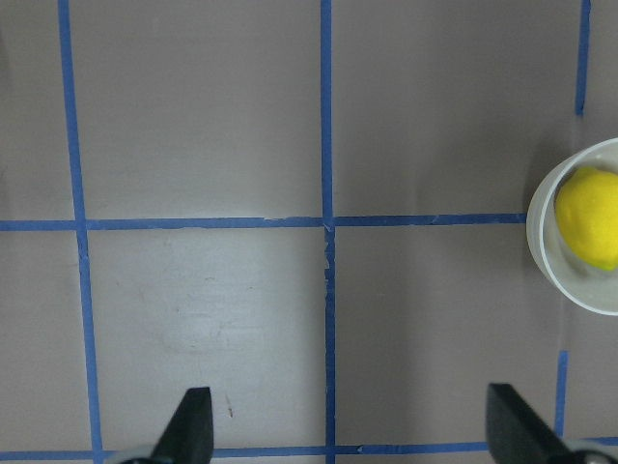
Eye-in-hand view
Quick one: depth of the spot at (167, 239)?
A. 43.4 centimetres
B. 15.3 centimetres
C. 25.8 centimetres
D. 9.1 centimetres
A. 43.4 centimetres
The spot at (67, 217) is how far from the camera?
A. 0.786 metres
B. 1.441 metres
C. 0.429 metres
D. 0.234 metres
C. 0.429 metres
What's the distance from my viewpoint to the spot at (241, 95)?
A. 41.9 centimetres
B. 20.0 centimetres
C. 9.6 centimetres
A. 41.9 centimetres
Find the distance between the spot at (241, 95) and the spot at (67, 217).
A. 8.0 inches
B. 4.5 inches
A. 8.0 inches
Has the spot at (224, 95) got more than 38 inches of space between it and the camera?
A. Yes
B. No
B. No
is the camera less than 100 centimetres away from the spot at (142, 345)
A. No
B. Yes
B. Yes
